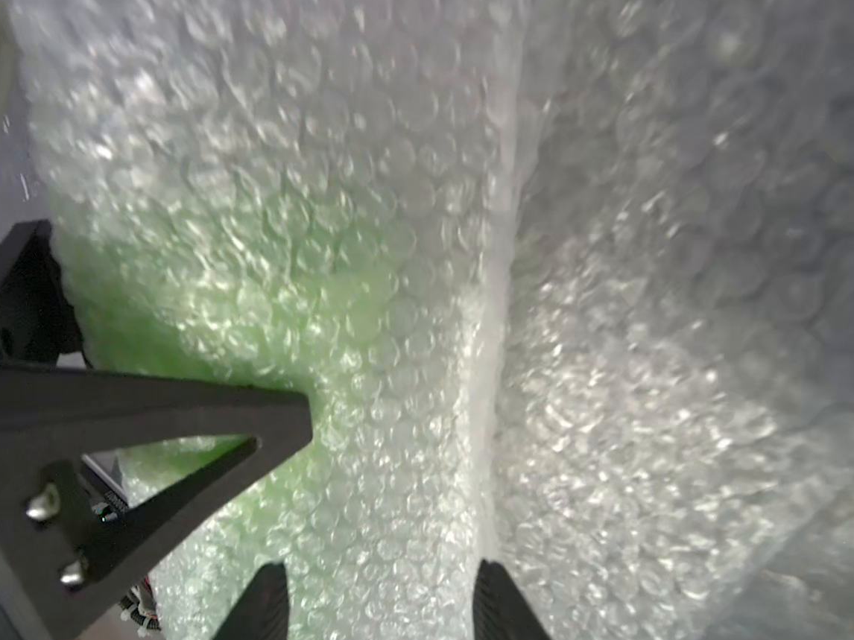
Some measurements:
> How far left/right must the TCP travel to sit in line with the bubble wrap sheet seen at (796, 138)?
right 3.4 in
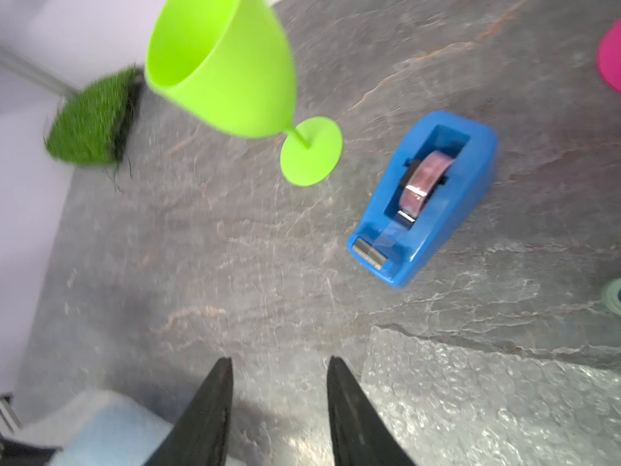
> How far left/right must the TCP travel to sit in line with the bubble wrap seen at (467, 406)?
right 4.9 in
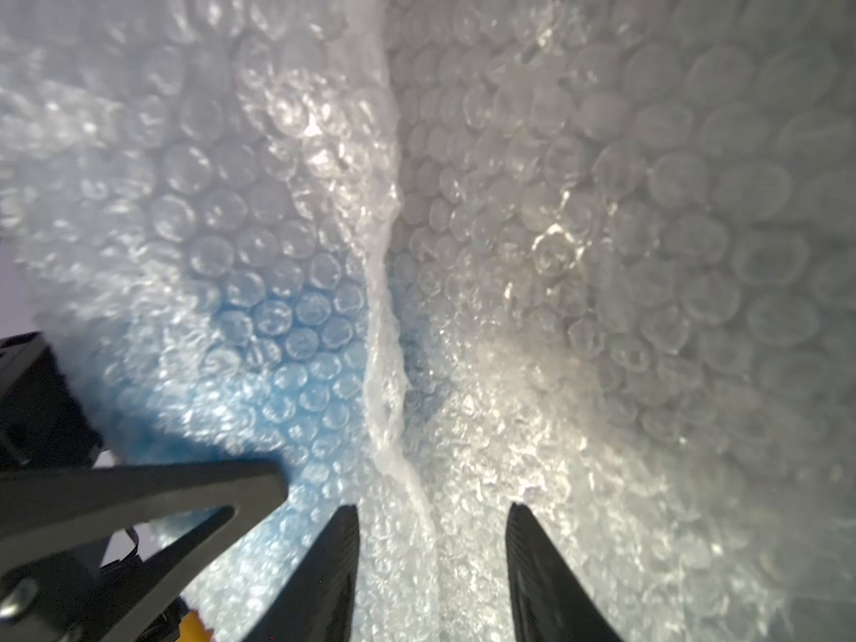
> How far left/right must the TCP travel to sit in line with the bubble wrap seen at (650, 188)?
right 1.9 in
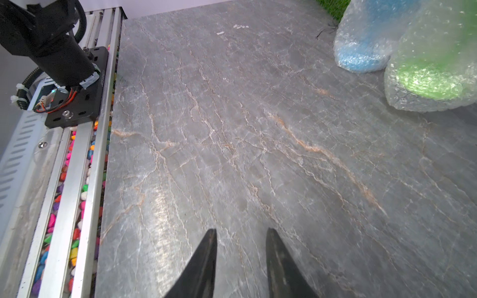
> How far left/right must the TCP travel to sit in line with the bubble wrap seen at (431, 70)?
right 8.8 in
